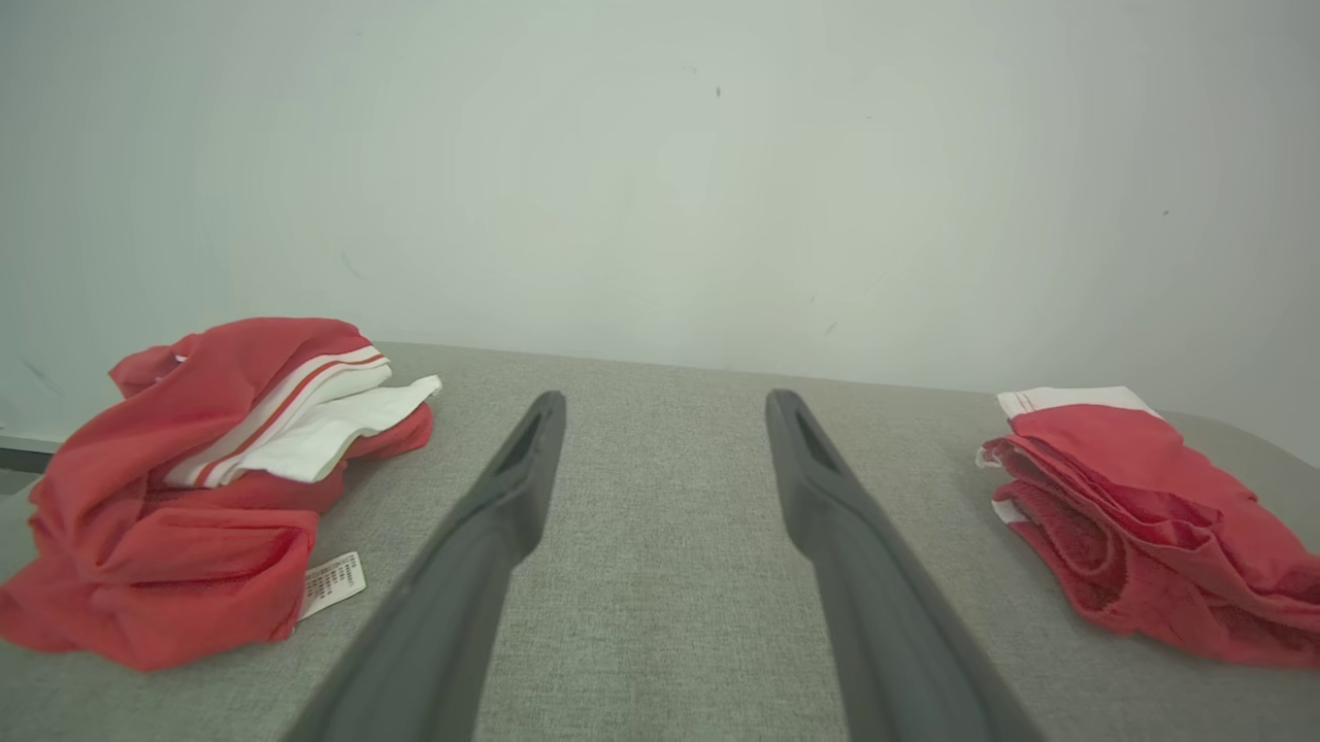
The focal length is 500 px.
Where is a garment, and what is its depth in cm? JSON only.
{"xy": [158, 583], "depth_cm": 16.6}
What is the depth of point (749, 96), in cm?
51.5
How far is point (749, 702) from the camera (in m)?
0.194
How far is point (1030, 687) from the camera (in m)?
0.210
